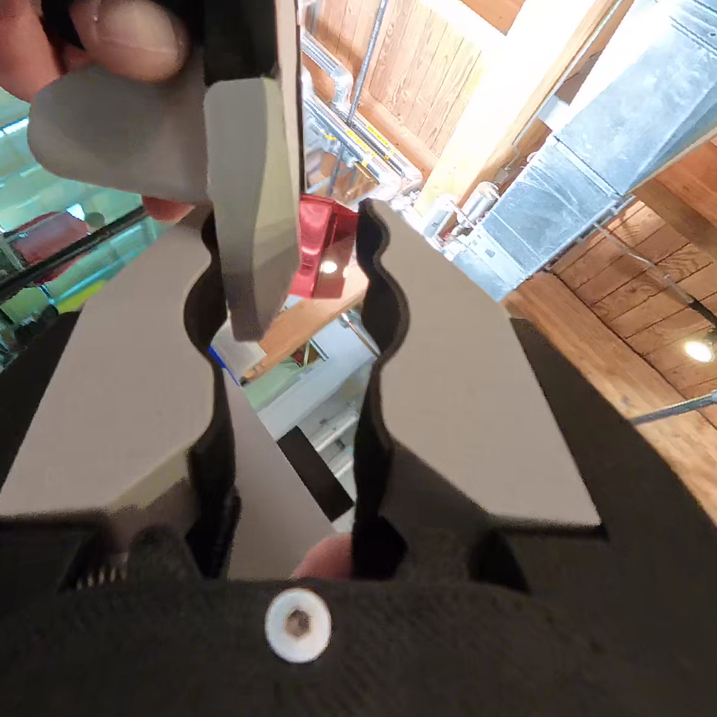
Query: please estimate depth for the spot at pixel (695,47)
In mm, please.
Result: 1361
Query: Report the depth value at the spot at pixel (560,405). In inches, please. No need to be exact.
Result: 3
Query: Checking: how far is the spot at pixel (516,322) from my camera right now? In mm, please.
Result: 97
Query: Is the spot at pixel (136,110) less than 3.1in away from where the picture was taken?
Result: No.
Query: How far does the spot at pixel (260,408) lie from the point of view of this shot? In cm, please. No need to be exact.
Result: 439
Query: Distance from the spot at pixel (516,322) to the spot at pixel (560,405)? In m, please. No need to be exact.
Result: 0.02
